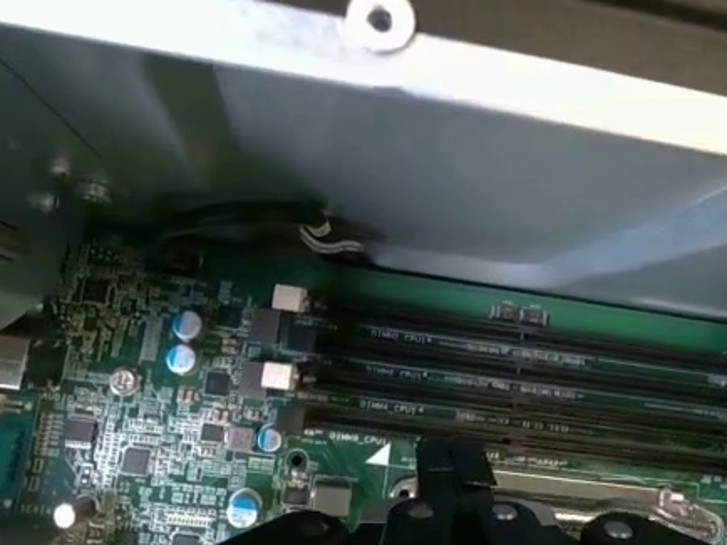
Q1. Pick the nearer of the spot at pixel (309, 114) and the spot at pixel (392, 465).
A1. the spot at pixel (309, 114)

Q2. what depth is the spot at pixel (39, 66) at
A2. 7.9 centimetres

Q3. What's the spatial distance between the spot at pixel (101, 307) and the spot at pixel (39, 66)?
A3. 11.8 centimetres

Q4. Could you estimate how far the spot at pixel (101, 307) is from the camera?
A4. 18.7 centimetres

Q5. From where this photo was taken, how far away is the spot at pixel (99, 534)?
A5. 17.9 centimetres

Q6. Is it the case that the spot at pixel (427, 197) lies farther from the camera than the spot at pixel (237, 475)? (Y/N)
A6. N

